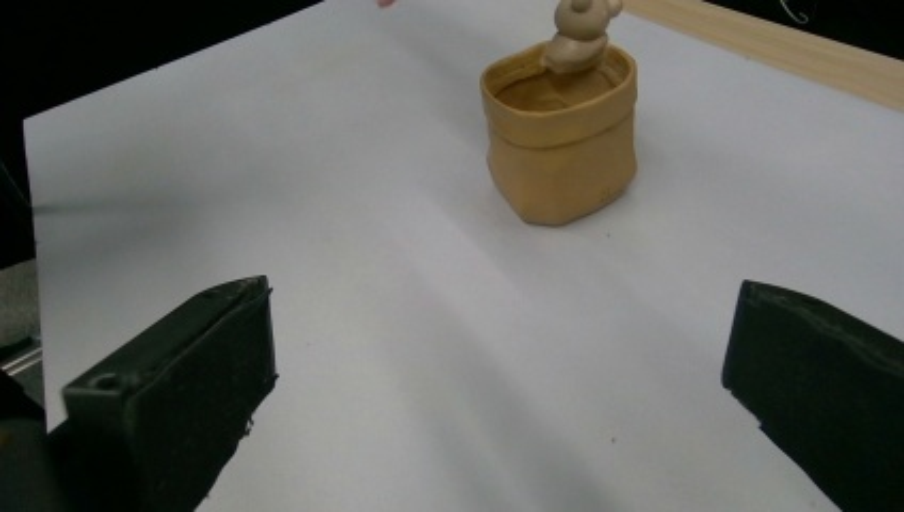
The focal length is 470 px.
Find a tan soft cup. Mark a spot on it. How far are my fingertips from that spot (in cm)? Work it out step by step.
Where the fingertips would meet: at (487, 282), depth ≈ 11.2 cm
Tan soft cup: at (559, 150), depth ≈ 22.6 cm
Forward = object depth - fingertip depth = 22.6 - 11.2 = 11.4 cm
Right of the fingertips ≈ 4.4 cm
Down from the fingertips ≈ -5.8 cm
Distance = √(forward² + right² + down²) = √(11.4² + 4.4² + (-5.8)²) = 13.5 cm
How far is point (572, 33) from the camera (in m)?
0.233
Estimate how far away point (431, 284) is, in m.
0.257
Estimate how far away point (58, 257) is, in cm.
32.3
